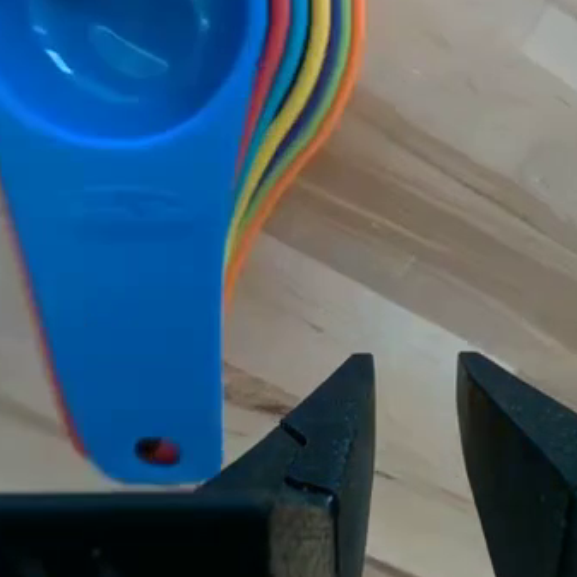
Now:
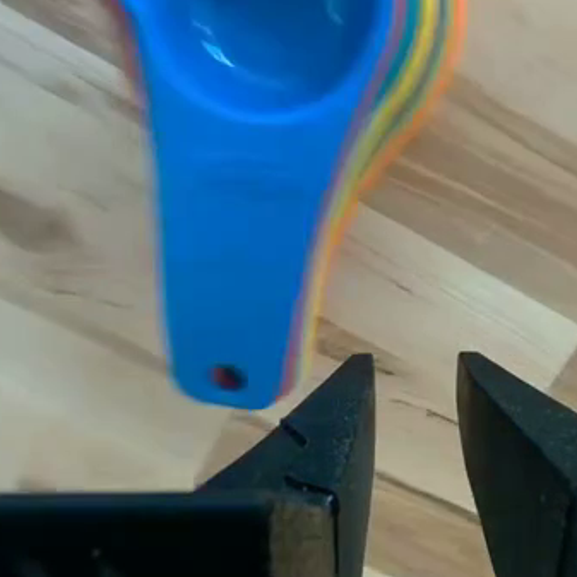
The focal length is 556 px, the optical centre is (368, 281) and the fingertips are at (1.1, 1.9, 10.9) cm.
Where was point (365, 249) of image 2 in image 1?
[269, 284]
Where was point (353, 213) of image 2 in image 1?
[252, 243]
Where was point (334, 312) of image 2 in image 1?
[238, 356]
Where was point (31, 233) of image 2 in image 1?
out of view
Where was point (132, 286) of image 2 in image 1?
[6, 330]
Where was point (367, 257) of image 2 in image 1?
[272, 294]
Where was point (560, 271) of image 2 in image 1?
[485, 306]
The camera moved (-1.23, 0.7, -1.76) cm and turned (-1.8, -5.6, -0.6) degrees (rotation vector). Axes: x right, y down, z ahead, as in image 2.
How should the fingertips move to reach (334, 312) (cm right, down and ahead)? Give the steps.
Match in image 1: (238, 356)
Lens distortion: small
Corrected for the turn = (238, 356) rotated by (1.8, 5.6, 0.6) degrees = (294, 336)
Parallax in x = 294 - 334 = -40 px
Pixels from centre = 294 - 368 = -74 px
Depth = (focal length * move right - pixels from centre * move ahead) / parallax = (556 * (-1.23) - (-74) * (-1.76)) / (-40) = (-683.88 - 130.24) / (-40) = -814.12 / (-40) = 20.4 cm
Right of the camera = (x - centre x) * depth / focal length = (334 - 368) * 20.4 / 556 = -1.2 cm
Down from the camera = (y - centre y) * depth / focal length = (312 - 281) * 20.4 / 556 = 1.1 cm
From the fingertips = (right, down, depth) - fingertips = (-1.2, 1.1, 20.4) - (1.1, 1.9, 10.9) = (-2.3, -0.8, 9.5) cm
Between the fingers? no
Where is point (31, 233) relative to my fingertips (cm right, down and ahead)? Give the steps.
Match in image 1: out of view, so can't triangulate
Estimated depth: about 20.1 cm
Right of the camera = (x - centre x) * depth / focal length = (31 - 368) * 20.1 / 556 = -12.2 cm
Down from the camera = (y - centre y) * depth / focal length = (233 - 281) * 20.1 / 556 = -1.7 cm
From the fingertips = (right, down, depth) - fingertips = (-12.2, -1.7, 20.1) - (1.1, 1.9, 10.9) = (-13.3, -3.6, 9.2) cm
Between the fingers? no
